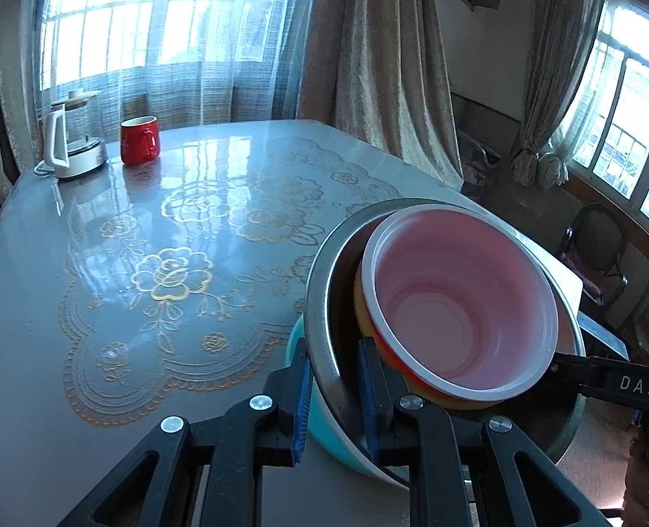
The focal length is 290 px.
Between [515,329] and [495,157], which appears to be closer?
[515,329]

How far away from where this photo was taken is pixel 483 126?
191.9cm

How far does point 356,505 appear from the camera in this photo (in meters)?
0.144

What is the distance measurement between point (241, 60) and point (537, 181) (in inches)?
79.38

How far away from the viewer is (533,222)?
5.848 feet

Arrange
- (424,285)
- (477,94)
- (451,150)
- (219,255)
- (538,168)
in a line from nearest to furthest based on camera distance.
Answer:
(424,285), (219,255), (451,150), (538,168), (477,94)

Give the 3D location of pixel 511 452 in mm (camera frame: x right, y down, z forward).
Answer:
(45, 46, 49)

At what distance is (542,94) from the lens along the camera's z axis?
4.413 feet

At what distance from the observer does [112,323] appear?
0.705ft

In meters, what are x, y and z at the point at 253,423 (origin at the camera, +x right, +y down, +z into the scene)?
(-0.019, 0.042, 0.067)

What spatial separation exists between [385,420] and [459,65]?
2.536 metres

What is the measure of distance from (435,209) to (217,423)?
5.87 inches

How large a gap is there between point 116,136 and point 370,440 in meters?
1.117

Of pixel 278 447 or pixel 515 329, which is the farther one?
pixel 515 329

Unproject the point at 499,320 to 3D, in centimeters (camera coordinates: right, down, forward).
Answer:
(10.5, 3.4, 15.2)

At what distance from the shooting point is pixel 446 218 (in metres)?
0.161

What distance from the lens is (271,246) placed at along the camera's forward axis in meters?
0.344

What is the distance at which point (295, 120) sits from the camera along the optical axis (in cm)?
90.4

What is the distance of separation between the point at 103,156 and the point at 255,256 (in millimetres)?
452

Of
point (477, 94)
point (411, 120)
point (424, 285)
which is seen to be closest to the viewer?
point (424, 285)

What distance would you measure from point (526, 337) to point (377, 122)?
1.098 m

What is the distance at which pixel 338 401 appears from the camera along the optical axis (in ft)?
0.316

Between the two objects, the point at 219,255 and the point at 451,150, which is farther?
the point at 451,150
